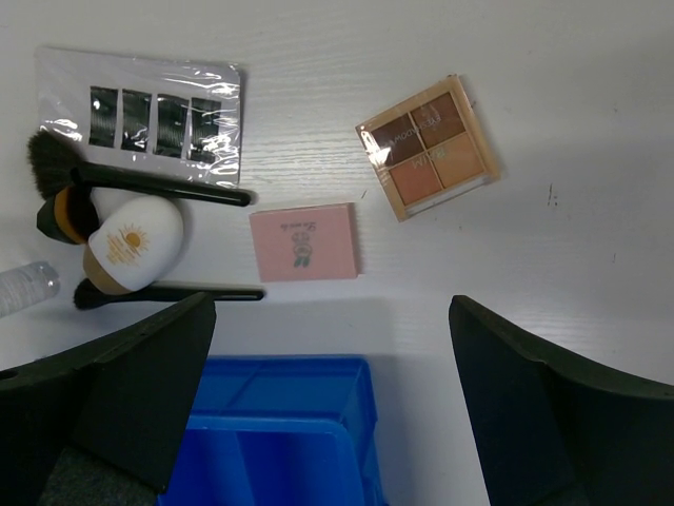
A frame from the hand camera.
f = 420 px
Does the blue tray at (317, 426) sit on the left-hand side of the gripper in this picture? Reply YES or NO.

YES.

Along the line the hand is pointing, how far ahead of the fingertips does the pink square at (302, 242) lie, in metres?

Roughly 0.109 m.

In this wrist-cam shot, is the thin black brush at (87, 297) on the left or the right side of the fingers?

Left.

How far are the tips of the gripper jaws from the long black brush at (59, 168), in metres?

Roughly 0.290 m.

In which direction and by how much should the end effector translate sideways to align with the pink square at (302, 242), in metres?

0.025 m to the left.

